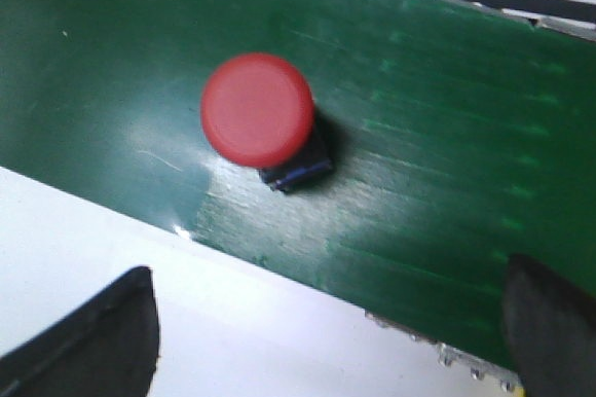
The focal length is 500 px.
Does the red button measure less than 2.6 inches from side to side? (Y/N)

Y

distance camera the red button
Tell me briefly.

6.2 inches or so.

